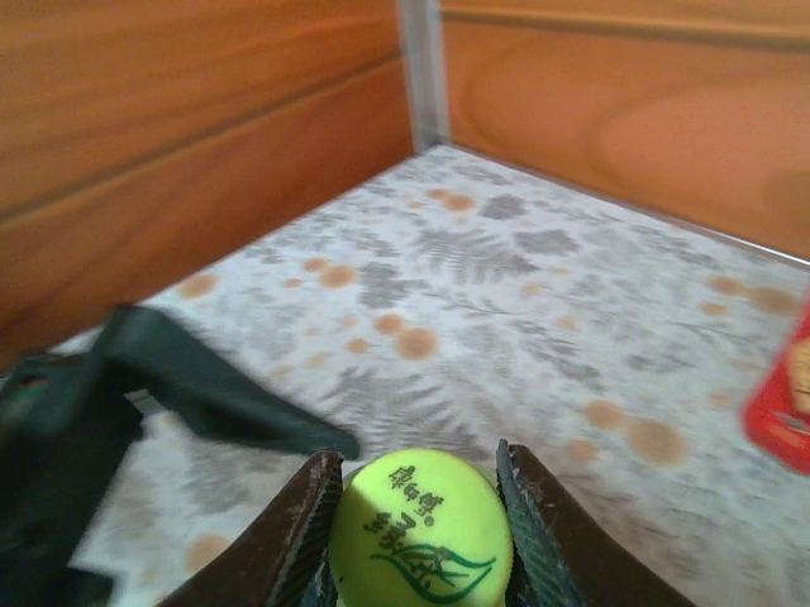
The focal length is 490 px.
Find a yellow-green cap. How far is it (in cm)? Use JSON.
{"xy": [420, 538], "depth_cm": 6.9}
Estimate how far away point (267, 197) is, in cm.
70.5
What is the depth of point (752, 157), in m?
0.499
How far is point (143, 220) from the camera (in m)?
0.606
